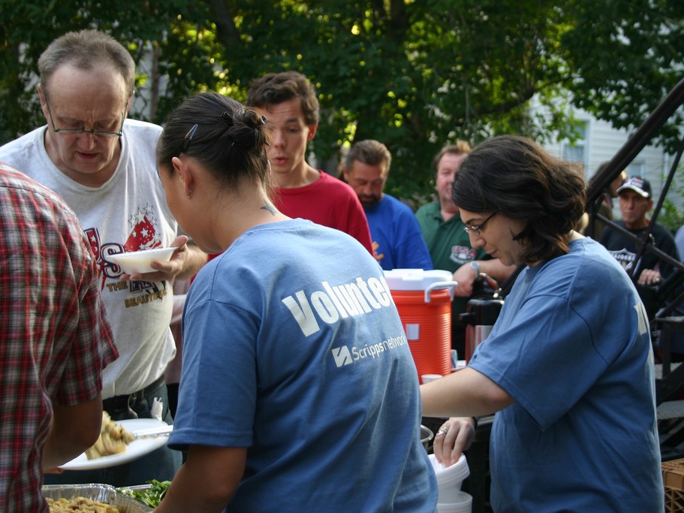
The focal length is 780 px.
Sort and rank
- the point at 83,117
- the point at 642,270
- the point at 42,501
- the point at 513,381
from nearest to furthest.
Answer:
the point at 42,501, the point at 513,381, the point at 83,117, the point at 642,270

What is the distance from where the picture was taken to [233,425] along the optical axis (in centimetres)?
148

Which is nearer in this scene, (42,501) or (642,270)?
(42,501)

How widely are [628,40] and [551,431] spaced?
32.9ft

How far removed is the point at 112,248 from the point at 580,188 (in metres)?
1.61

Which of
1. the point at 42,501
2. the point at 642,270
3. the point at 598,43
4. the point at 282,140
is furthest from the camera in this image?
the point at 598,43

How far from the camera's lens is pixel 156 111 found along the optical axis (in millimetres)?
10288

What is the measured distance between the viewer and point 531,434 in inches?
88.0

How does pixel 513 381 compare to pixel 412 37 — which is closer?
pixel 513 381

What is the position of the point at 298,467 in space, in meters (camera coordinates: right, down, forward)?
(-0.09, 0.43, 1.57)

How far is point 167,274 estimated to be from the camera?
2779 millimetres

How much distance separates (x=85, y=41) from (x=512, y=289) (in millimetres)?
1686

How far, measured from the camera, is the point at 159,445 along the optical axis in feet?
8.15

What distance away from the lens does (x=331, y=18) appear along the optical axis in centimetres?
999

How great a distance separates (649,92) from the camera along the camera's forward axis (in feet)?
33.4

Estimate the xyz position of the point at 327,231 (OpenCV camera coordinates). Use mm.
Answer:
(-32, -56, 1755)

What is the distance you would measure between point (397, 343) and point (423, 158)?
877 centimetres

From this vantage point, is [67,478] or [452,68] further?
[452,68]

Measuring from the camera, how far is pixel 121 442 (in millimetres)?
2409

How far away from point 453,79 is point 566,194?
27.3ft

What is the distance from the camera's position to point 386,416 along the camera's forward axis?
67.5 inches

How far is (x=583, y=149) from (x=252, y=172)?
2164 cm

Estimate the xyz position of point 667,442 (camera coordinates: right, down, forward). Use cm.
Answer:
(186, 106, 441)
